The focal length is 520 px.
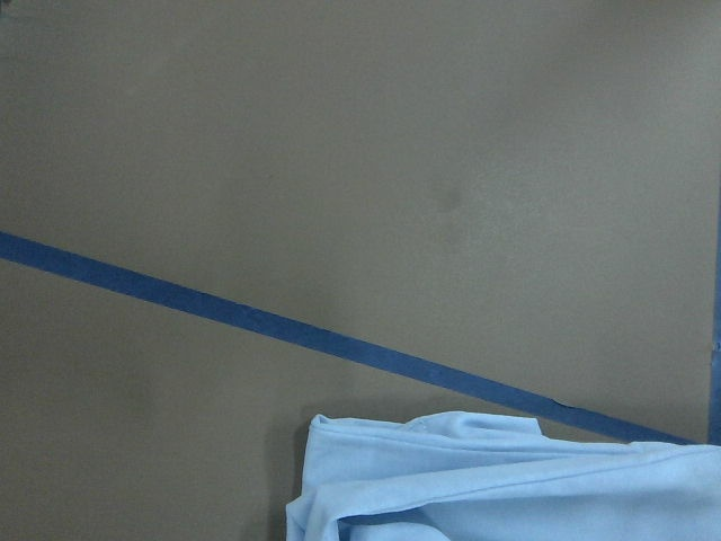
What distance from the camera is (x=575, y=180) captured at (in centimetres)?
29.1

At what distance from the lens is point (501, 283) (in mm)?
264

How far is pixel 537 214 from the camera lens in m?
0.279

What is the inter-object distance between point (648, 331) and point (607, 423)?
5.6cm

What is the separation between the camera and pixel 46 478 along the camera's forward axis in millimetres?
191

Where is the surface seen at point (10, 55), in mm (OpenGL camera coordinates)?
(-149, 93, -222)

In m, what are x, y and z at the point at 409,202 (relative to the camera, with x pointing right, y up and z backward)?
(0.024, 0.035, -0.259)

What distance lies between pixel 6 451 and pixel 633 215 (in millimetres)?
319

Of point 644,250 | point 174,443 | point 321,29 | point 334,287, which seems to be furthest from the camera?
point 644,250

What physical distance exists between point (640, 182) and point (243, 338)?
0.791ft

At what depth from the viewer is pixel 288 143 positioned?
248 mm

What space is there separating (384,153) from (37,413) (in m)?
0.185

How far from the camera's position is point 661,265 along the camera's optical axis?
295 millimetres

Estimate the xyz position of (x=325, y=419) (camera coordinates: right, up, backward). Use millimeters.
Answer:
(-15, -61, -219)

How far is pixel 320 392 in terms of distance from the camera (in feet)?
0.742

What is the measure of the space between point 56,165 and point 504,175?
212 mm

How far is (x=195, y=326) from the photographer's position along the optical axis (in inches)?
8.58

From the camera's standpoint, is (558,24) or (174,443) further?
(558,24)

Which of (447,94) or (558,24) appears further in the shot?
(558,24)

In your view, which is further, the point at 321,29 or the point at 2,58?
the point at 321,29

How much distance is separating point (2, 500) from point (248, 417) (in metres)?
0.090

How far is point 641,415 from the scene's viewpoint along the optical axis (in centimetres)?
26.8

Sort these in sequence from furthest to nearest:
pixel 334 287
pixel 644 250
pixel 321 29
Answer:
pixel 644 250, pixel 321 29, pixel 334 287
